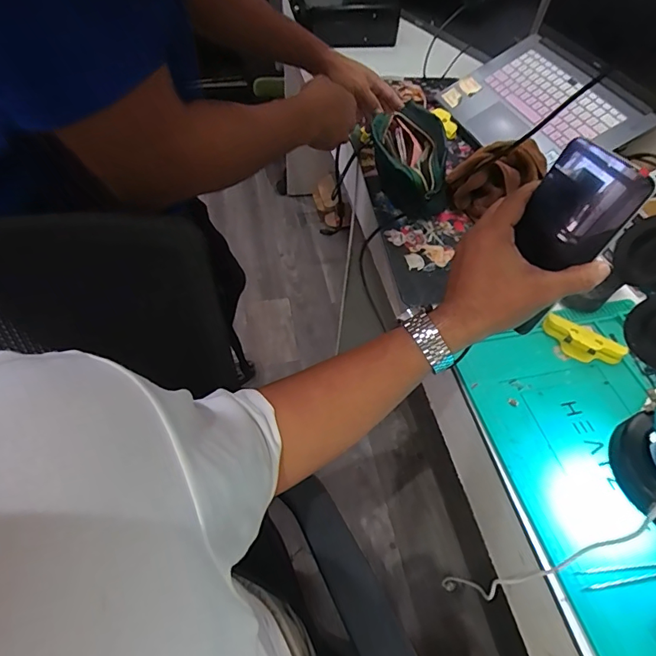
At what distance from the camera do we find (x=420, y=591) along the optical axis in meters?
1.083

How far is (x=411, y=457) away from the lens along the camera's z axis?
51.19 inches

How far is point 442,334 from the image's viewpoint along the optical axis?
0.394 m

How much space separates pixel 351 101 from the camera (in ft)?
2.037

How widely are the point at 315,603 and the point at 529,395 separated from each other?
846 millimetres

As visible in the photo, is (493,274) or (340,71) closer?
(493,274)

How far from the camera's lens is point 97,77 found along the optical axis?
334 mm

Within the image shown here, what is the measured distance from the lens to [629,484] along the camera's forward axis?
14.03 inches

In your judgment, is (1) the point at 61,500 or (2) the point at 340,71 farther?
(2) the point at 340,71

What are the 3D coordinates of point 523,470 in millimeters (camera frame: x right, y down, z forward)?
(204, 149, 473)

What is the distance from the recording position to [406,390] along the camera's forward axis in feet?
1.392

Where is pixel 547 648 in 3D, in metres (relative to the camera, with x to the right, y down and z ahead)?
(0.208, 0.304, 0.430)

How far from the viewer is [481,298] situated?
38.4cm

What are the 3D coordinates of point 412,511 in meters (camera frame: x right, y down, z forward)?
(0.219, 0.473, 1.167)

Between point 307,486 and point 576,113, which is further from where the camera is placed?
point 576,113

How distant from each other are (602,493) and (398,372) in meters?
0.257

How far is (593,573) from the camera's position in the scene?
0.413 m

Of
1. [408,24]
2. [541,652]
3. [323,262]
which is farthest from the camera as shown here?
[323,262]

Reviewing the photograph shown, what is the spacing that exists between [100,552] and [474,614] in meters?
1.149

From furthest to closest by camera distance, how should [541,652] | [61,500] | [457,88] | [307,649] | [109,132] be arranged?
[457,88]
[307,649]
[541,652]
[109,132]
[61,500]

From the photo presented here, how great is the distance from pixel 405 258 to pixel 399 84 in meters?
0.551

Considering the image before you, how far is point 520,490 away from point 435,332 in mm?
201
